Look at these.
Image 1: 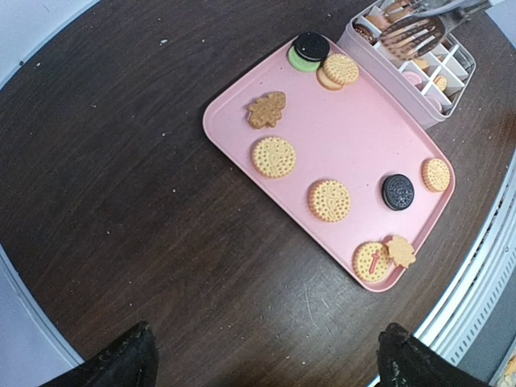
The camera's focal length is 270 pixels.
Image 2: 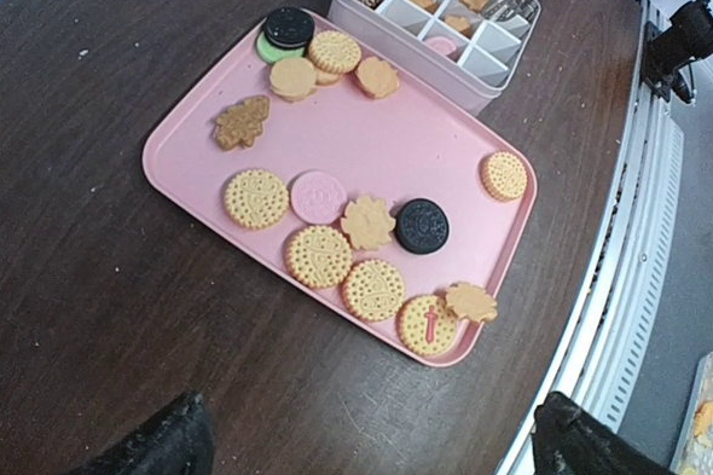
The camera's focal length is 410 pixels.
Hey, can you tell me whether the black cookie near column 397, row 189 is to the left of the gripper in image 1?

No.

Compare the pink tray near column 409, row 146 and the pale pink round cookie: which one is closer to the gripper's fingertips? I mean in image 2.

The pale pink round cookie.

